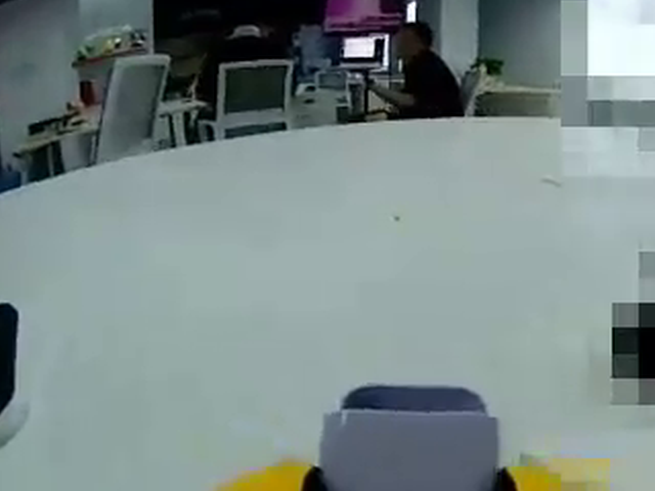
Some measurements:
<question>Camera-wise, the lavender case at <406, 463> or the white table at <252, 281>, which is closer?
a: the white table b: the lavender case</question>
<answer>b: the lavender case</answer>
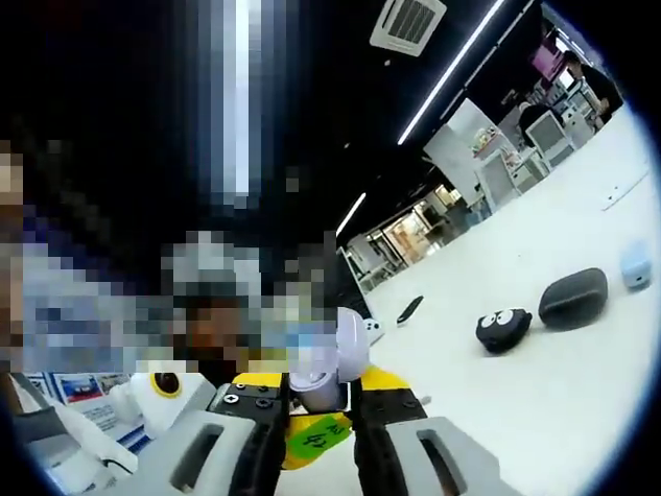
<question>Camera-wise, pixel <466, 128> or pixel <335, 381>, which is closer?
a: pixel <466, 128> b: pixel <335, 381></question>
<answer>b: pixel <335, 381></answer>
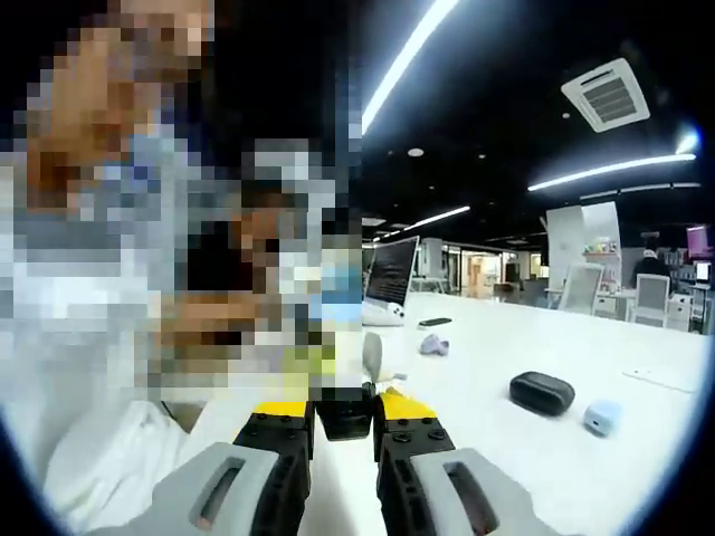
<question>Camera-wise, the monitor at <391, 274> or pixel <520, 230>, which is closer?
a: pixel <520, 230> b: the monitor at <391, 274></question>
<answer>b: the monitor at <391, 274></answer>
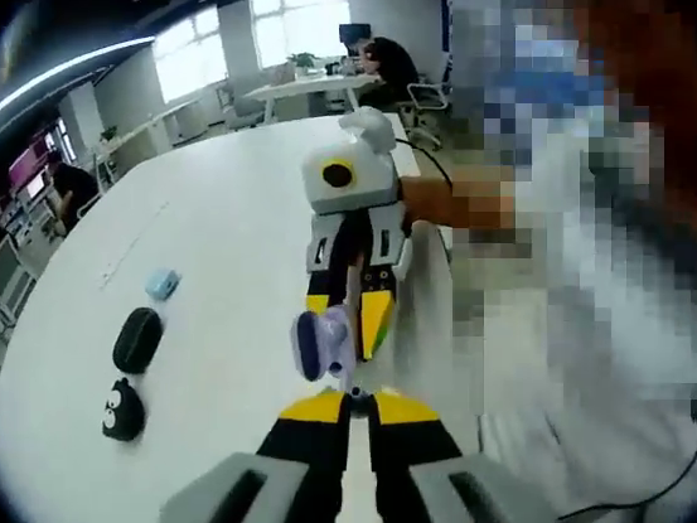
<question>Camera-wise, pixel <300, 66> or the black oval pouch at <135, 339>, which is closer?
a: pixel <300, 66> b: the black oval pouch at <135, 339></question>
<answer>b: the black oval pouch at <135, 339></answer>
